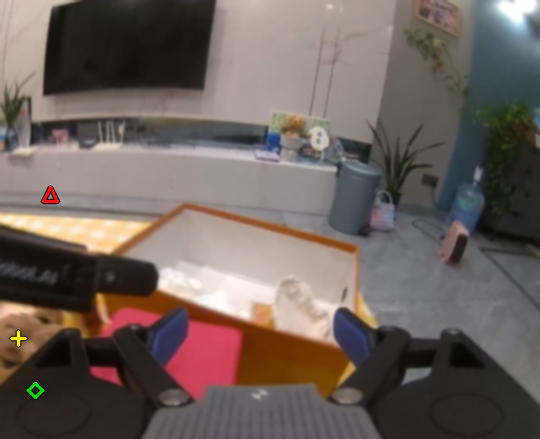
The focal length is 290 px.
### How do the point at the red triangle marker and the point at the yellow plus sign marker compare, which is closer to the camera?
the point at the yellow plus sign marker

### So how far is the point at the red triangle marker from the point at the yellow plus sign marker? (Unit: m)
1.9 meters

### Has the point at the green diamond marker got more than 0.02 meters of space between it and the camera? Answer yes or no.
yes

